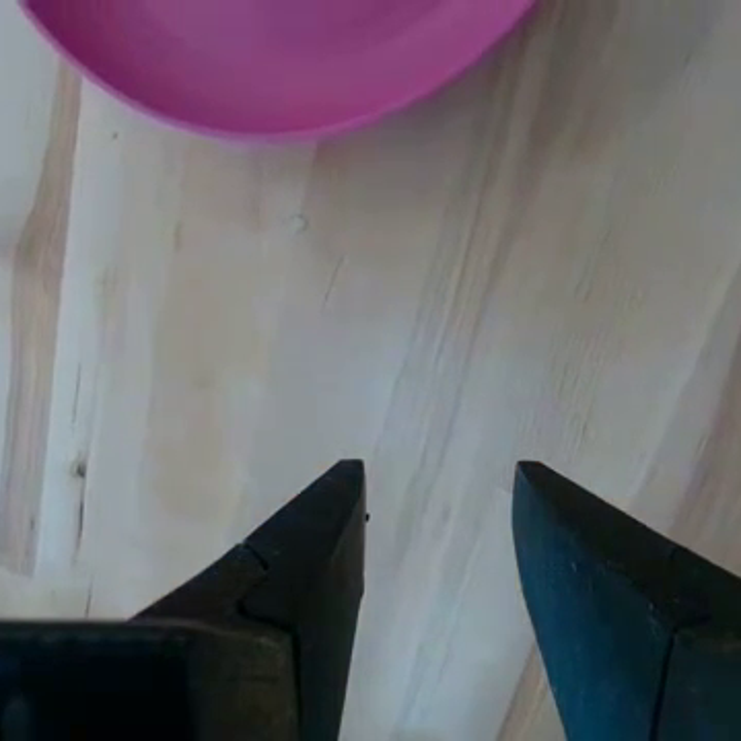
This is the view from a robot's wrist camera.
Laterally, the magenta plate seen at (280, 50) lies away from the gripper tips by forty-three millimetres to the left.
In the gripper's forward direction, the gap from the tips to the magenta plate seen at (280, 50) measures one hundred twenty-seven millimetres.
